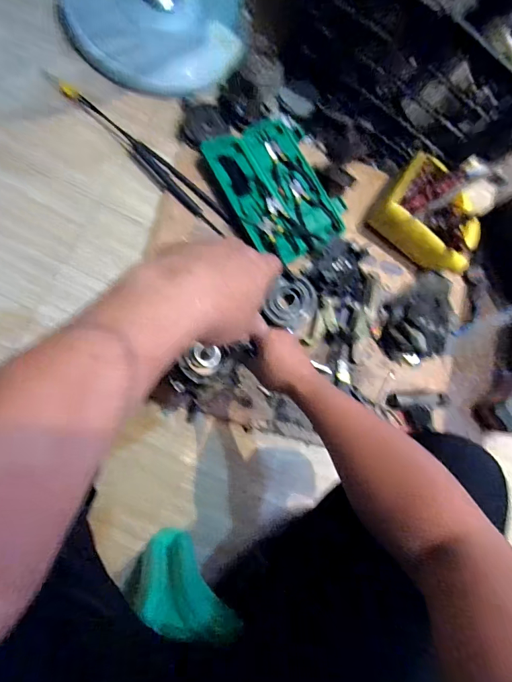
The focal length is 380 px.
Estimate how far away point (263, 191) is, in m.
0.768
